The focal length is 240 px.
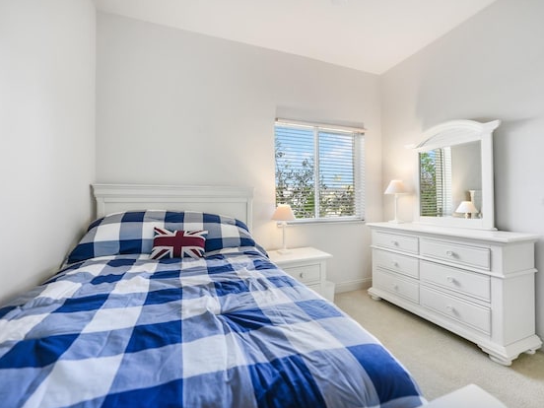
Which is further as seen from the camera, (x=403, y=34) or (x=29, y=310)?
(x=403, y=34)

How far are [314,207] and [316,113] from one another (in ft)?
3.51

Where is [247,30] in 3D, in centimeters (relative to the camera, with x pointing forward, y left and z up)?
(224, 23, 165)

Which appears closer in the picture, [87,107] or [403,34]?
[87,107]

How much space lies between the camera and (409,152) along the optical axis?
271 cm

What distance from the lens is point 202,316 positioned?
785mm

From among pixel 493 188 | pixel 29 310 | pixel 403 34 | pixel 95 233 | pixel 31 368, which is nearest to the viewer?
pixel 31 368

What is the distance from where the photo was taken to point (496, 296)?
5.42 feet

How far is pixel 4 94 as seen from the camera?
990mm

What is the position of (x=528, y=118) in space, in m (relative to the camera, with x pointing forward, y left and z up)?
(1.84, -1.88, 0.63)

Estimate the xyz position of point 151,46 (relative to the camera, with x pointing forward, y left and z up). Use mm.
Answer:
(2122, 1104, 1432)

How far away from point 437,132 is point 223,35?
2.28m

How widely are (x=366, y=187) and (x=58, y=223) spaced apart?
2930 millimetres

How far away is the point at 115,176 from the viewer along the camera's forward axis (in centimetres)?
203

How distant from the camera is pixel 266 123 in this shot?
252 centimetres

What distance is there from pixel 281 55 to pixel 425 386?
2997 millimetres

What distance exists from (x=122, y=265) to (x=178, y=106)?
4.95 ft

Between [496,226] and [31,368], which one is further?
[496,226]

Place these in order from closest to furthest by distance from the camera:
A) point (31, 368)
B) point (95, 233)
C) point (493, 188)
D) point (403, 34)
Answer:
point (31, 368), point (95, 233), point (493, 188), point (403, 34)

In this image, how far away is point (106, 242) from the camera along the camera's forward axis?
1558mm

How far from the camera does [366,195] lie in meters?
2.98

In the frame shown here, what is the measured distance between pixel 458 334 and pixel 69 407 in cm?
234

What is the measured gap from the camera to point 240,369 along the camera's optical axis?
54 cm
